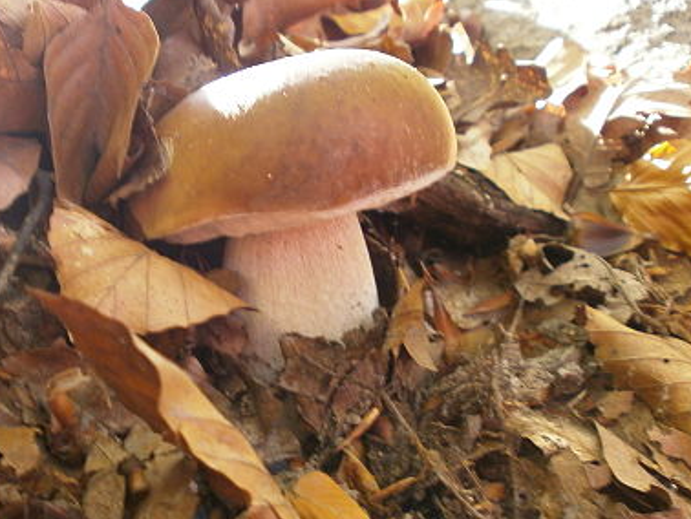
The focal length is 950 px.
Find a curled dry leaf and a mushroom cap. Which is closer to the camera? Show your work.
Curled dry leaf: pixel (176, 412), depth ≈ 22.2 cm
Mushroom cap: pixel (295, 145), depth ≈ 25.6 cm
Comparison: 22.2 < 25.6
Closer to the camera: curled dry leaf
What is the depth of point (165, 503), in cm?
24.6
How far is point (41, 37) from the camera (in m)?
0.278
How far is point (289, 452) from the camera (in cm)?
28.2
